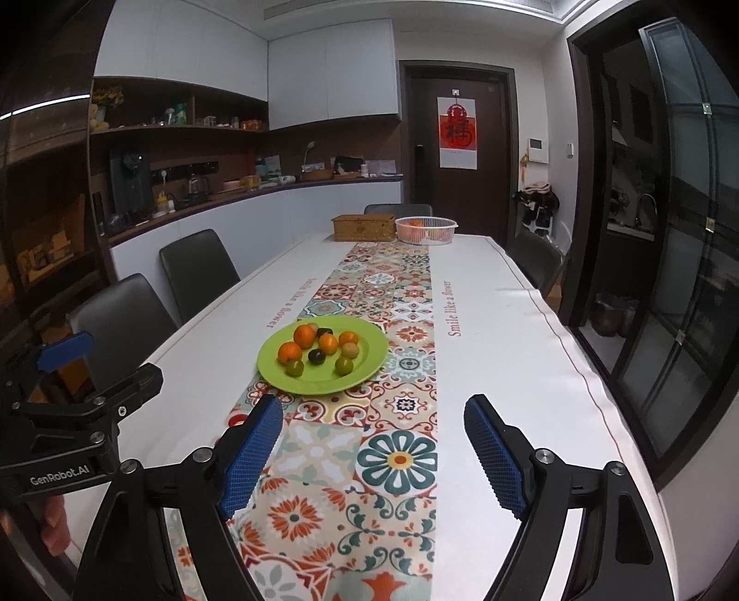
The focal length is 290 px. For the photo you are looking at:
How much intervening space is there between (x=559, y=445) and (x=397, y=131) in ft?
7.668

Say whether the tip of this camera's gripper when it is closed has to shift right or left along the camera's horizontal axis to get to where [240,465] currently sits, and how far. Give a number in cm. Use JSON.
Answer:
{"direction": "left", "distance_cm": 4.4}

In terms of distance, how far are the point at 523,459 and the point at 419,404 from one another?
1.017ft

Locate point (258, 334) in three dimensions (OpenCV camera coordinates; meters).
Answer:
(-0.237, 0.034, 0.551)

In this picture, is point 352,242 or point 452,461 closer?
point 452,461

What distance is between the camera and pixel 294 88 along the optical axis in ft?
5.190

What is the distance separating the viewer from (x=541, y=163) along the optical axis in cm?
182.0

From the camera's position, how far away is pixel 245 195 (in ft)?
4.929

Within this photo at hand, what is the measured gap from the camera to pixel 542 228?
1.870 meters

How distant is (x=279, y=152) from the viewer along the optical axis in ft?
6.918

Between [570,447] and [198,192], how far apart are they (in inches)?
79.72

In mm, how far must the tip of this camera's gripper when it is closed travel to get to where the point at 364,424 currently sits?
241

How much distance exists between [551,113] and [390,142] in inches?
55.13

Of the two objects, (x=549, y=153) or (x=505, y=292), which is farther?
(x=549, y=153)

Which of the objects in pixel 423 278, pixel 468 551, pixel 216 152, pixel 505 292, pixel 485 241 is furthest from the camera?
pixel 216 152

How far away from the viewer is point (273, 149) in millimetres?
2097

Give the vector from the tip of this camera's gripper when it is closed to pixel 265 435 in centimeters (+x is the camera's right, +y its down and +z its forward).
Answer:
(-4.2, 0.8, -3.2)

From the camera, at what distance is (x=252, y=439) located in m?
0.086

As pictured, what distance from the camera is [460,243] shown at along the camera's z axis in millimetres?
1092

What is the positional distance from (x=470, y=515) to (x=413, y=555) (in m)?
0.072

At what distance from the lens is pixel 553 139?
160.1cm

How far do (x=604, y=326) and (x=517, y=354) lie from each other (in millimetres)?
1886

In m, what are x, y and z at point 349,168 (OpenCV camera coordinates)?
(-0.196, -1.194, 2.049)

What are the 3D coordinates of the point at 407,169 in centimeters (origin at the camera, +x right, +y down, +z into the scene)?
(27.2, -119.7, 207.2)

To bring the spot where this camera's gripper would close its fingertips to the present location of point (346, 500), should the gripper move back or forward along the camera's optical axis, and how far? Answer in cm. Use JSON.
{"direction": "forward", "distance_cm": 12.4}

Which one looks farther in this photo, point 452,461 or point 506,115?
point 506,115

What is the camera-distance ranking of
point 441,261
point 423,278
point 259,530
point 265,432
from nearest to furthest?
point 265,432, point 259,530, point 423,278, point 441,261
